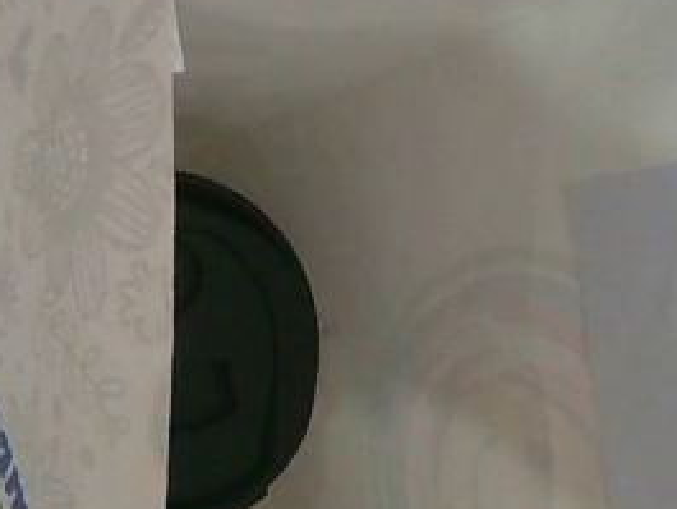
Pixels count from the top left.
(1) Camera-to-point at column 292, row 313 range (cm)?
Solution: 24.5
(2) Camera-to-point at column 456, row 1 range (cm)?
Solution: 17.5
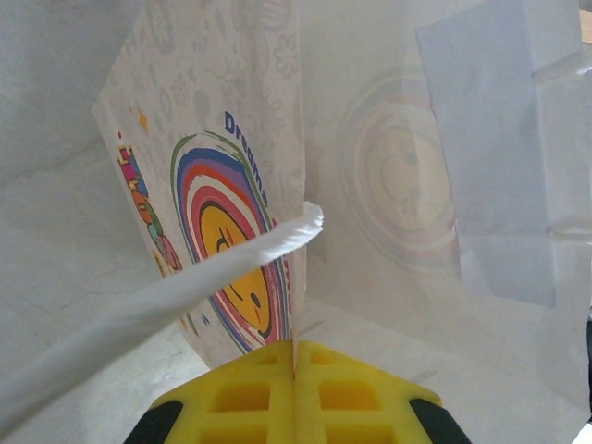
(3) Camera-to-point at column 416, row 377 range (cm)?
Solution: 13.9
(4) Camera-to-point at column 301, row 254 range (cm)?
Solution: 6.0
